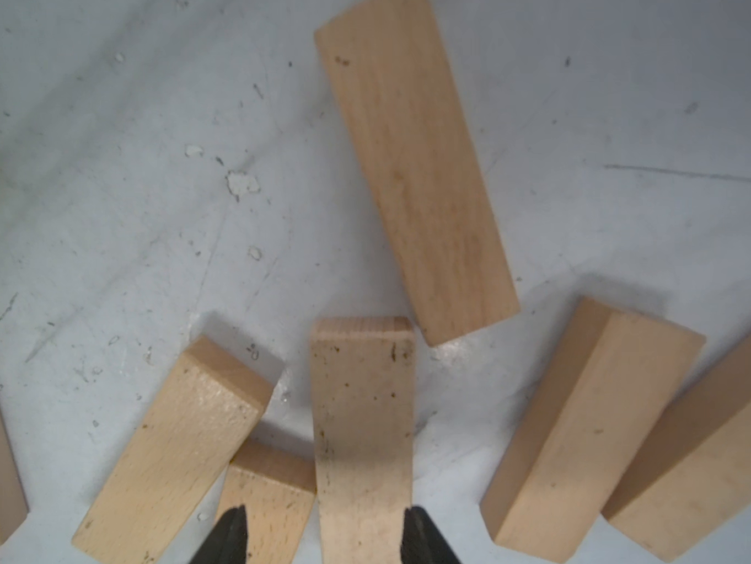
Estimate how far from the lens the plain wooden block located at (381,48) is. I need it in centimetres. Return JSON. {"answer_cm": 8.0}
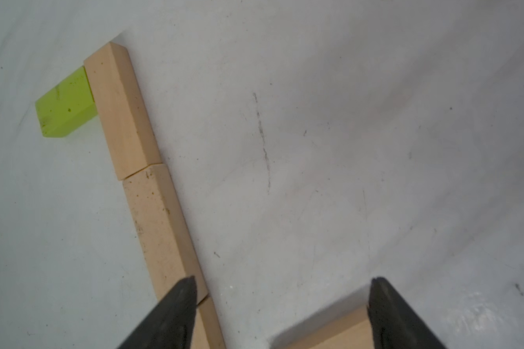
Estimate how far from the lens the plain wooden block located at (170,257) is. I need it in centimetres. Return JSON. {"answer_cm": 16.8}
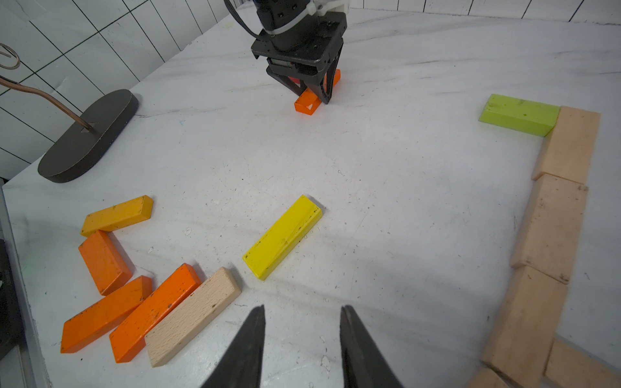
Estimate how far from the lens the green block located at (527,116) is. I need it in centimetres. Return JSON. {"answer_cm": 22.8}
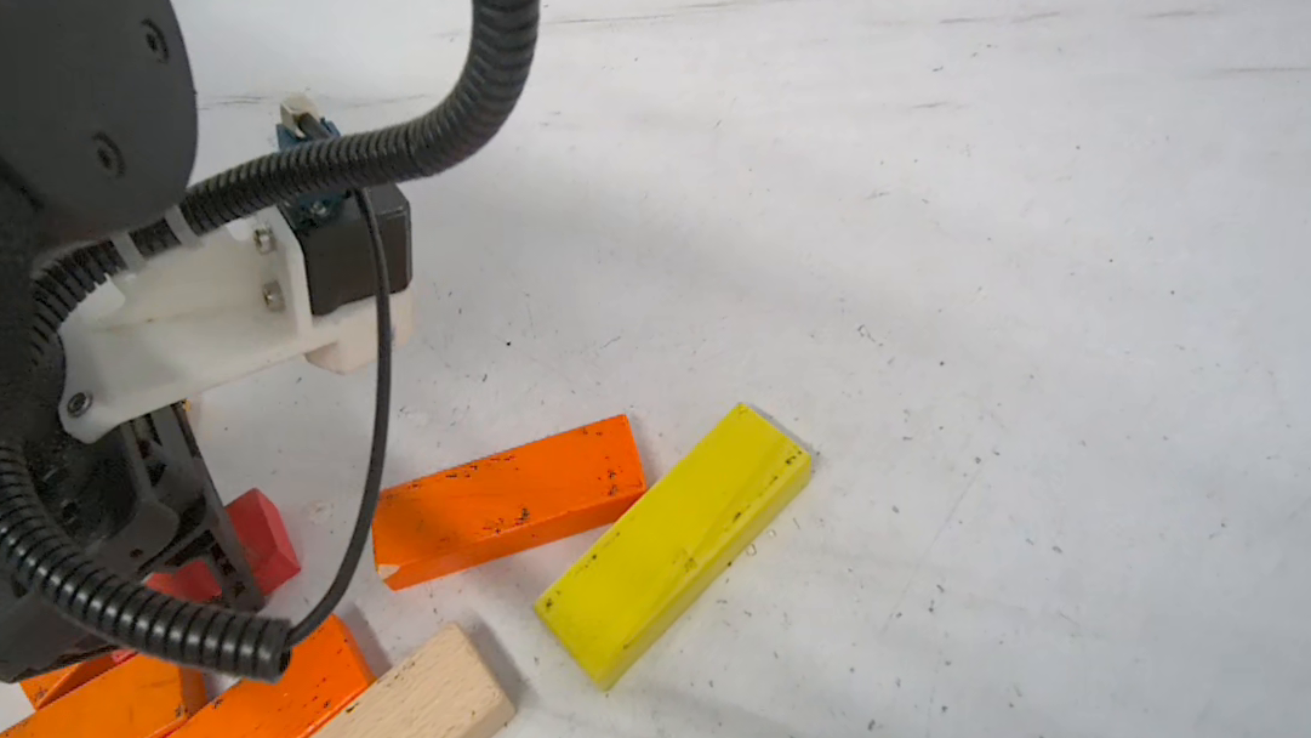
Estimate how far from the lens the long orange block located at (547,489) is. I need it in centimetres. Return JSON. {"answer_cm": 25.9}
